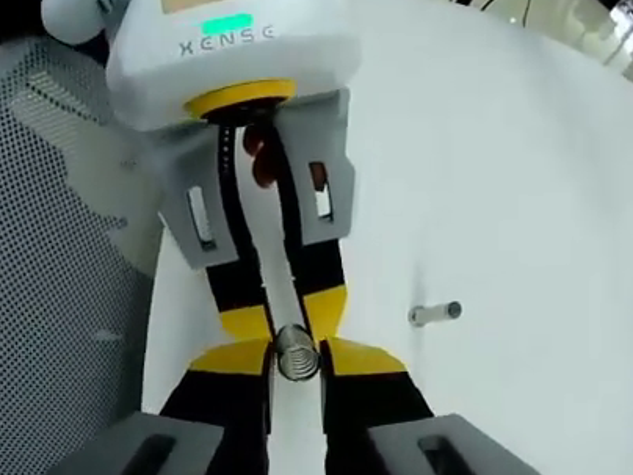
The surface at (0,174) and the surface at (364,270): how much farther off is the second one? -> 5.2 inches.
The surface at (75,442) and the surface at (550,87): how much farther off is the second one? -> 7.5 inches.
Find the distance between the surface at (274,224) and the camera. -> 10.1 inches.
Please give distance of the surface at (274,224) from the surface at (530,204). -> 10.1 inches.
distance from camera to the surface at (66,442)? -> 6.1 inches.
Work out how far the surface at (75,442) is from the surface at (66,442). -> 0.4 inches.
